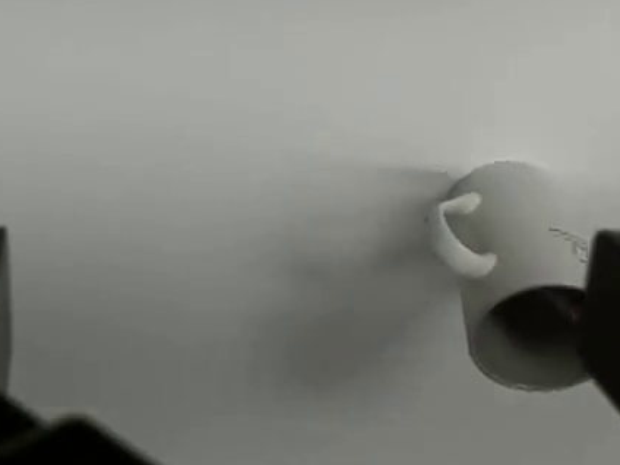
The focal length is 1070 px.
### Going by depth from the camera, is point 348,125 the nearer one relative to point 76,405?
Yes.

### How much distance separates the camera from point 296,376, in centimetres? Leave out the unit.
85.5

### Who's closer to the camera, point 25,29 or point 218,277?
point 25,29

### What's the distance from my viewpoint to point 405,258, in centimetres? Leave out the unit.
78.2

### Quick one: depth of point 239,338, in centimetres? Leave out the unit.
82.8

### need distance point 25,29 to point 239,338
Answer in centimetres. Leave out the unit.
30.0

